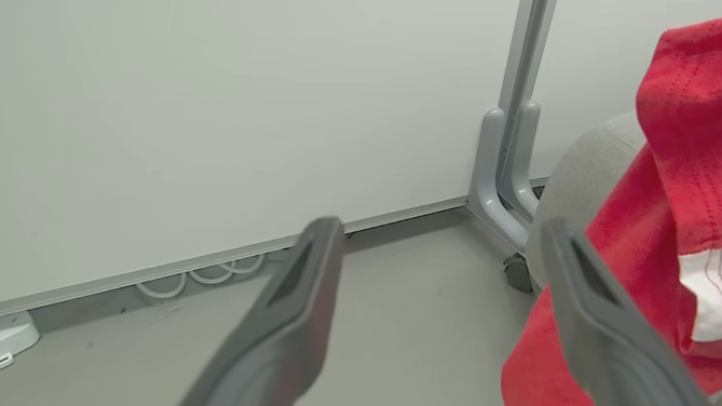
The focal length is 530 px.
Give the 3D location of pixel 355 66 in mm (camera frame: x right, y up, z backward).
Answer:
(-6, 173, -676)

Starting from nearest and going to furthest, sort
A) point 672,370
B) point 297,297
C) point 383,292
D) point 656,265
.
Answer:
point 672,370, point 297,297, point 656,265, point 383,292

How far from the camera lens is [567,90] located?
85.3 centimetres

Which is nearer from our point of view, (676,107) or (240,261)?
(676,107)

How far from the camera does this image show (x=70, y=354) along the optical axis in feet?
2.318

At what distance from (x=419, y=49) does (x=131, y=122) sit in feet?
1.155

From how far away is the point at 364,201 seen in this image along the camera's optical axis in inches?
31.70

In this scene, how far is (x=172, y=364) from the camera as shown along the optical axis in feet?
2.277

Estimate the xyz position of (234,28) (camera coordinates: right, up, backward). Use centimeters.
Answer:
(-13.4, 18.8, -59.6)

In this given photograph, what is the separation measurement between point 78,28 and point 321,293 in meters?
0.549

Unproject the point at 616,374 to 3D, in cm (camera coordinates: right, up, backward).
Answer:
(3.1, -2.1, -6.1)

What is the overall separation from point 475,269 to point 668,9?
57.3cm

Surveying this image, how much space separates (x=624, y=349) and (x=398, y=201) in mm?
775

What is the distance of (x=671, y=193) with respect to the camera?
0.599ft

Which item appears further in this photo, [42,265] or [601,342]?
[42,265]

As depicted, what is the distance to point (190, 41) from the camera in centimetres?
58.8

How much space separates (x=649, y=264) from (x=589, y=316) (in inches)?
6.15

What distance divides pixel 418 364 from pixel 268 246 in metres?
0.266

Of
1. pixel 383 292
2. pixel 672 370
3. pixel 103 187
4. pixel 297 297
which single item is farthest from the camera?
pixel 383 292

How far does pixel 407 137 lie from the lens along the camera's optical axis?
0.772 meters

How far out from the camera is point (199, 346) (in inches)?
28.29

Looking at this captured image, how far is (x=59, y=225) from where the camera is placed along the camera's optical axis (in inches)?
25.33

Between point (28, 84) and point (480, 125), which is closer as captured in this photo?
point (28, 84)
